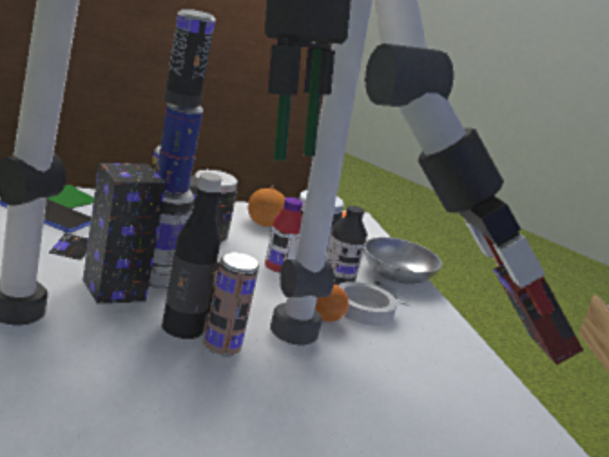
Okay, the bowl @ (401, 258) versus the can @ (178, 149): which one's closer to the camera?
Closer: the can
Give me the range from the camera to the bottle @ (347, 245). In feet, please.
About 4.9 feet.
Relative to the camera, is the spot at pixel (231, 327) farther off than the box @ (539, 325)? Answer yes or no.
yes
What distance separates the spot at pixel (140, 285) from the camera? In feet, please.
About 4.3 feet from the camera.
What's the camera's distance to the spot at pixel (89, 289)? In feet, please.
Close to 4.3 feet.
I'd like the distance from the camera to the spot at pixel (71, 136). In feet, please.
Around 6.2 feet.
What is the distance between the camera and the spot at pixel (241, 245)? In feet, please.
About 5.2 feet from the camera.
Of the two, the spot at pixel (412, 272) and the spot at pixel (125, 434), which is closest to the camera?
Closer: the spot at pixel (125, 434)
